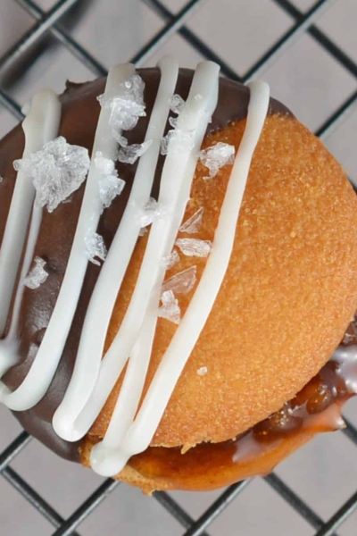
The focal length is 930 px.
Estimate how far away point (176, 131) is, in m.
0.117
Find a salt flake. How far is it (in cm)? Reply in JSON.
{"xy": [55, 171], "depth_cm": 11.8}
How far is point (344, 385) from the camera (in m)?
0.142
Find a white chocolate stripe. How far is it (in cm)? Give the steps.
Pixel: (170, 222)
Edges: (98, 469), (209, 62)
Apparent size = sqrt((209 - 98)^2 + (469 - 62)^2) = 422 px
Physical size: about 5.3 cm
Depth = focal length * physical size / apparent size = 930 * 5.3 / 422 = 11.7 cm
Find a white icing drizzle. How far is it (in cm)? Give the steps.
Pixel: (195, 310)
Edges: (115, 473), (268, 87)
Apparent size = sqrt((268 - 115)^2 + (473 - 87)^2) = 415 px
Physical size: about 5.2 cm
Depth = focal length * physical size / apparent size = 930 * 5.2 / 415 = 11.7 cm
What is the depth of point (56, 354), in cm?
11.8
